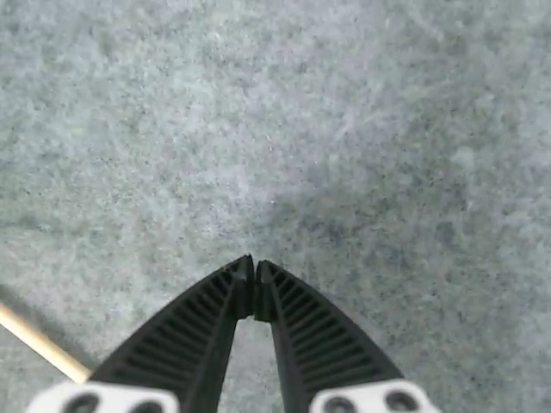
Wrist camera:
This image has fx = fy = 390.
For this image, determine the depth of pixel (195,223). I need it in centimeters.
Approx. 15 cm.
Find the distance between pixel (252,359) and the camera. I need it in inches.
Approx. 6 in.
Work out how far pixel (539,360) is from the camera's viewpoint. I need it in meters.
Approx. 0.13 m.
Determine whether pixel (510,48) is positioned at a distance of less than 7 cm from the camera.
No.
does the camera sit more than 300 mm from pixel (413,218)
No.
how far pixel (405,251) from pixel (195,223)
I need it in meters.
Approx. 0.08 m.
